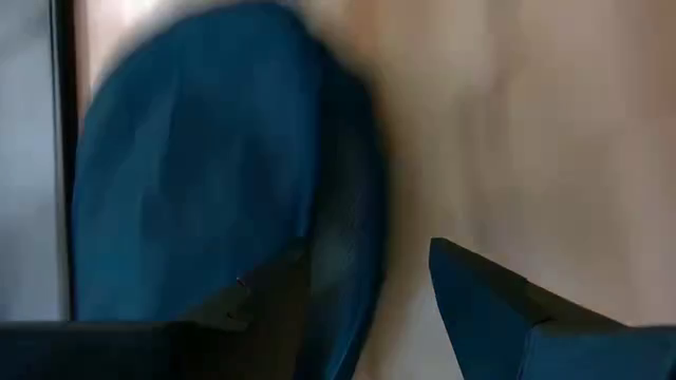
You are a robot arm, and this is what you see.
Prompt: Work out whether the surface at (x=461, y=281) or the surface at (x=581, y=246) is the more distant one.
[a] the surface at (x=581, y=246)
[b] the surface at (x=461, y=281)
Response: [a]

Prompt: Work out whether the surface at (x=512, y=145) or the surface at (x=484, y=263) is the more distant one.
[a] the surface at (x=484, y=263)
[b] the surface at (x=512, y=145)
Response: [b]

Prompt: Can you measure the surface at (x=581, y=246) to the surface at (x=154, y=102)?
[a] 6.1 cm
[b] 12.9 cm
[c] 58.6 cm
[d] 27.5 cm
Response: [d]

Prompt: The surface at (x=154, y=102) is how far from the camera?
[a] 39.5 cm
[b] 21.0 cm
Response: [b]

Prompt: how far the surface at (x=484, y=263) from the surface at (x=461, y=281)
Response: 0.9 cm

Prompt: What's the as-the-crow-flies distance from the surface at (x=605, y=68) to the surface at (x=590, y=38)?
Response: 2.1 cm

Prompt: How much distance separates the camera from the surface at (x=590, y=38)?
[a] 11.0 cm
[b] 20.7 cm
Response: [b]

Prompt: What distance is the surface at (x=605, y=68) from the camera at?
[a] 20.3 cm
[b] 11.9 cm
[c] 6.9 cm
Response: [a]

